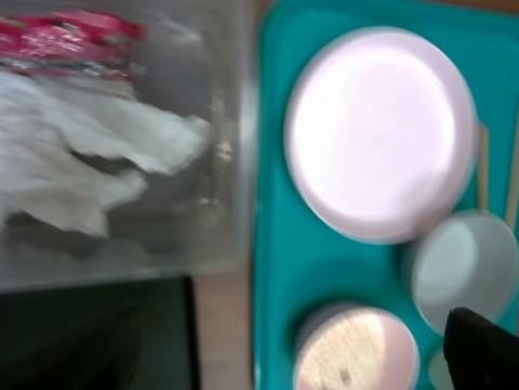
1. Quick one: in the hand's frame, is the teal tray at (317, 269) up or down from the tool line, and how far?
5.5 inches down
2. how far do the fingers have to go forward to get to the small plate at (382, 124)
Roughly 10.1 inches
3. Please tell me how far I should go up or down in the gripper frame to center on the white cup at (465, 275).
6.9 inches down
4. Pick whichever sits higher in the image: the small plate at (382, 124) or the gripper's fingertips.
The small plate at (382, 124)
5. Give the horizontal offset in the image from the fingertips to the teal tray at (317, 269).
0.9 inches right
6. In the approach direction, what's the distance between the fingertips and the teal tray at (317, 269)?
Roughly 8.0 inches
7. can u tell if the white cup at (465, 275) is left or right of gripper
Right
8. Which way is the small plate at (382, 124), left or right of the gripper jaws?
Right
